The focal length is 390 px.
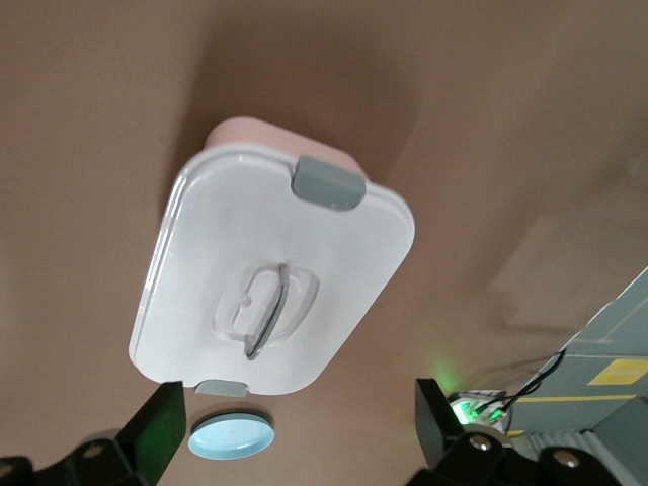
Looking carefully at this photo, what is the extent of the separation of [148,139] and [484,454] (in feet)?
1.472

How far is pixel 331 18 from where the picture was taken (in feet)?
1.294

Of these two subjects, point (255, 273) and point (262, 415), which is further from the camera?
point (262, 415)

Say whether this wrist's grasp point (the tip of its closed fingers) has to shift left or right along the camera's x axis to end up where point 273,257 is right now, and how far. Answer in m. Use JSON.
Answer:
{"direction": "left", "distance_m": 0.039}

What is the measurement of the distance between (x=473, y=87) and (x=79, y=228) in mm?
513

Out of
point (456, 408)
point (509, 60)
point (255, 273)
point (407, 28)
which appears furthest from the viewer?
point (456, 408)

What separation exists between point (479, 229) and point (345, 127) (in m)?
0.283

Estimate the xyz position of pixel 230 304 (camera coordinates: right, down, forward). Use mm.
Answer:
(-98, 61, 403)

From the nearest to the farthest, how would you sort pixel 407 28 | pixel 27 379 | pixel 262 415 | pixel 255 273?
pixel 255 273
pixel 407 28
pixel 27 379
pixel 262 415

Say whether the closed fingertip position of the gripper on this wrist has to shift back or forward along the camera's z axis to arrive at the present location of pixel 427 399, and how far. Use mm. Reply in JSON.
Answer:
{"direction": "back", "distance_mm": 33}

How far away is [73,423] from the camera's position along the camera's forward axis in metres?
0.740

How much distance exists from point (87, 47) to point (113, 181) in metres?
0.146

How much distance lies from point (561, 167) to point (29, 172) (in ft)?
2.241

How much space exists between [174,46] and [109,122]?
11.0 centimetres

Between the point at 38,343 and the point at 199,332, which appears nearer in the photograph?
the point at 199,332

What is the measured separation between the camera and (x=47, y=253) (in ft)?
1.642

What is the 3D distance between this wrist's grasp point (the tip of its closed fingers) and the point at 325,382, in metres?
0.668

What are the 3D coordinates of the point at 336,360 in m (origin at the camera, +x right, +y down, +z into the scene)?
(0.020, 0.224, 0.753)

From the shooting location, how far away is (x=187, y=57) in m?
0.394

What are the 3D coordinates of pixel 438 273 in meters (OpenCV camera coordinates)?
(0.187, 0.049, 0.651)

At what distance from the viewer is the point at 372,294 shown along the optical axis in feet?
1.425

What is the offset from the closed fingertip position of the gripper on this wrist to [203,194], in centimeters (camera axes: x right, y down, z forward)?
(-8.8, -10.0, 15.1)

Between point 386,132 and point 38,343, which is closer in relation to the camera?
point 386,132

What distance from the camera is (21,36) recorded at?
0.359 metres

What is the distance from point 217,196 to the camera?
318mm

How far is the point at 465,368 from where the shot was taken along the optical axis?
0.859 m

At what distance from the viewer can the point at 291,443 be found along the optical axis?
3.073 ft
